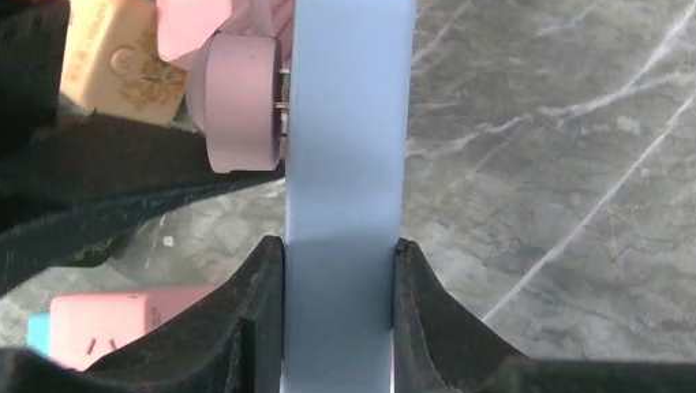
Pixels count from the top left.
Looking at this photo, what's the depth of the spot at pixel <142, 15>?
I'd estimate 27.2 centimeters.

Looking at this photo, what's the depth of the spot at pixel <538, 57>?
I'd estimate 23.7 centimeters.

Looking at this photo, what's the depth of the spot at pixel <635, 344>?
I'd estimate 21.3 centimeters.

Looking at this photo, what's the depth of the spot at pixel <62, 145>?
I'd estimate 17.0 centimeters.

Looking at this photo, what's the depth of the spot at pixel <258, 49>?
I'd estimate 13.6 centimeters.

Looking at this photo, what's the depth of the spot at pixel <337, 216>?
I'd estimate 13.5 centimeters.

